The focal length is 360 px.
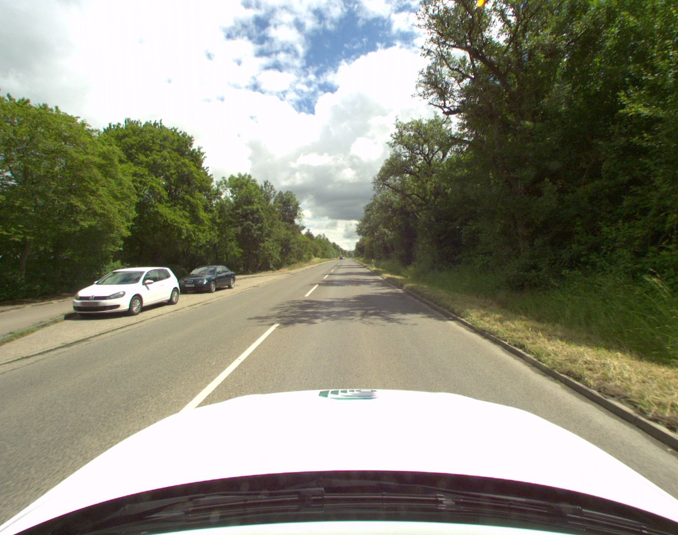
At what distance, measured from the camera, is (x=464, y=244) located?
18.8 meters

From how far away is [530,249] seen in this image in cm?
1076

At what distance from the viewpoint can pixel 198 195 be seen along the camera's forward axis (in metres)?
34.3

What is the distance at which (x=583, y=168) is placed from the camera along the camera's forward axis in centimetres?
1100

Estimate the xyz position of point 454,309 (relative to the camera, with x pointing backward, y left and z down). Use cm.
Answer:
(-888, -289, 103)

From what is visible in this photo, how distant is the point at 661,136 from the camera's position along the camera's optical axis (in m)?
7.00

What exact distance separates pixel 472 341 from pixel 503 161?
660cm

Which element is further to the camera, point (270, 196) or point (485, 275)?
point (270, 196)

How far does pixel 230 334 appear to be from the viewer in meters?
7.38

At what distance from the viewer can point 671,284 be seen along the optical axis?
21.4 ft

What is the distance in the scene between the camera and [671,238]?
296 inches

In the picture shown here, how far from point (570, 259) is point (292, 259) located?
52.7 meters

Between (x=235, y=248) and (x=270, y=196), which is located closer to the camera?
(x=270, y=196)

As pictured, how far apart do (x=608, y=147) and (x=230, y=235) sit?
143ft

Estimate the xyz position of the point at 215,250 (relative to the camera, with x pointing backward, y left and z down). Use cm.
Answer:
(-4620, 1601, -217)

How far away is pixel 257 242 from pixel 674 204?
39.2 meters

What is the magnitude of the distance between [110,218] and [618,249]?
24219 millimetres

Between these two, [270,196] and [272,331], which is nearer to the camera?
[272,331]

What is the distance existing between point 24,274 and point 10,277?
1.39 metres

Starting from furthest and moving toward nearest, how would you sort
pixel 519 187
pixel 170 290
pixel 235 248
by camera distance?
pixel 235 248 > pixel 170 290 > pixel 519 187

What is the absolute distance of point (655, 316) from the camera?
5.57m

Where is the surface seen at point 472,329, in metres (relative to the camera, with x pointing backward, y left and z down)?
(-7.26, -2.72, 1.25)

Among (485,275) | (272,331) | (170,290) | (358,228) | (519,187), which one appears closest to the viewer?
(272,331)
